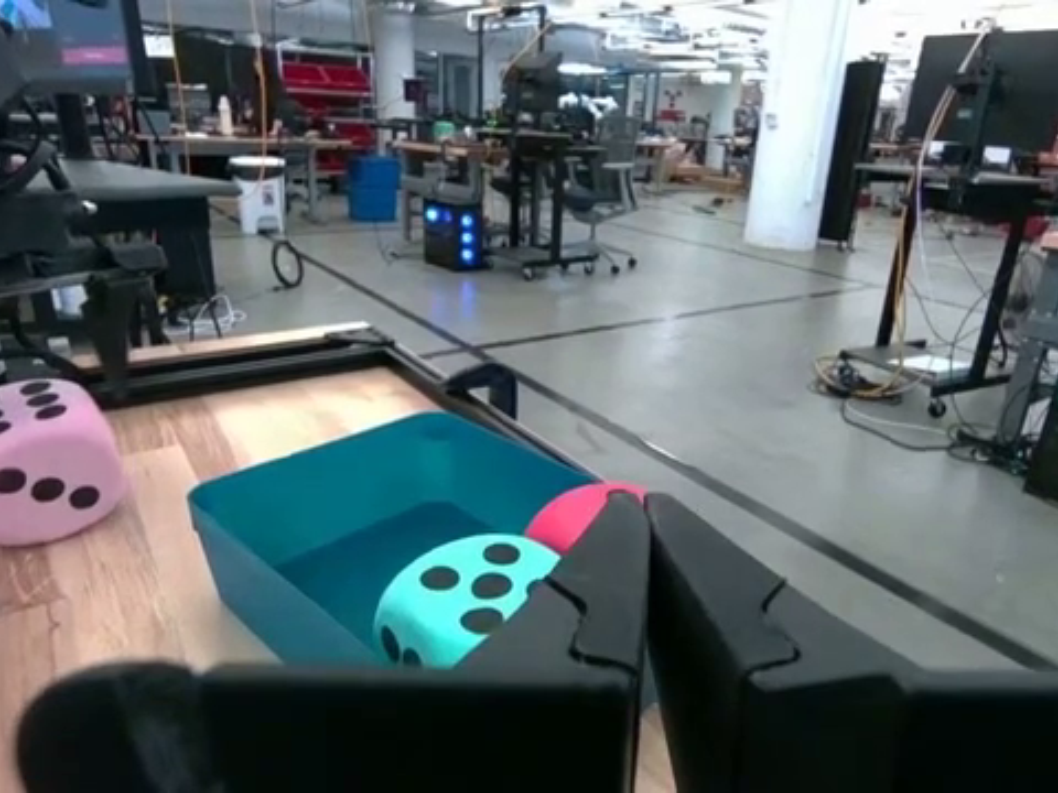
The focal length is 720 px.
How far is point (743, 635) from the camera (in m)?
0.063
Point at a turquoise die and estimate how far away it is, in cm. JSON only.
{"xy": [452, 595], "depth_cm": 30.0}
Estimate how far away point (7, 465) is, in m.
0.422
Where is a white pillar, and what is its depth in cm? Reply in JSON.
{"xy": [796, 117], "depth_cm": 543.8}
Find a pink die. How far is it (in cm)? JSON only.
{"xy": [36, 465], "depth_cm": 43.2}
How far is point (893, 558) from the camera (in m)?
2.013
